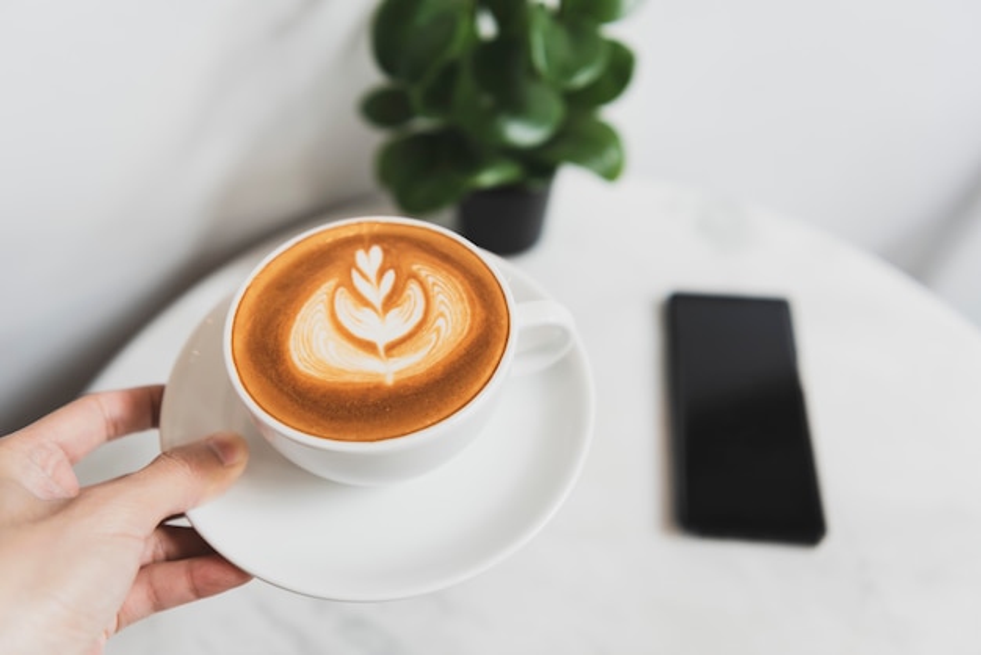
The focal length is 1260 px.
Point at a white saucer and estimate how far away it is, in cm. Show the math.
Location: (398, 514)
Opposite edges: (188, 514), (577, 474)
Apparent size = sqrt((577 - 188)^2 + (514 - 474)^2) = 391 px
True size: about 14.5 cm
Depth = focal length * true size / apparent size = 1260 * 14.5 / 391 = 46.7 cm
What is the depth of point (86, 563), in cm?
42.7
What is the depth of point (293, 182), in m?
0.65
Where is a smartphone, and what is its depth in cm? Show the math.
Location: (738, 422)
Opposite edges: (716, 296), (760, 538)
Apparent size = sqrt((760 - 716)^2 + (538 - 296)^2) = 246 px
True size: about 11.1 cm
Depth = focal length * true size / apparent size = 1260 * 11.1 / 246 = 56.9 cm
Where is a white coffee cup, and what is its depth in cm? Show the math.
Location: (427, 442)
Opposite edges: (264, 436), (574, 326)
Apparent size = sqrt((574 - 264)^2 + (436 - 326)^2) = 329 px
True size: about 11.6 cm
Depth = focal length * true size / apparent size = 1260 * 11.6 / 329 = 44.4 cm
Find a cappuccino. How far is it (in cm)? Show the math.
Location: (369, 329)
Opposite edges: (231, 351), (506, 307)
Apparent size = sqrt((506 - 231)^2 + (351 - 307)^2) = 278 px
True size: about 10.3 cm
Depth = focal length * true size / apparent size = 1260 * 10.3 / 278 = 46.7 cm
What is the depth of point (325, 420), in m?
0.44
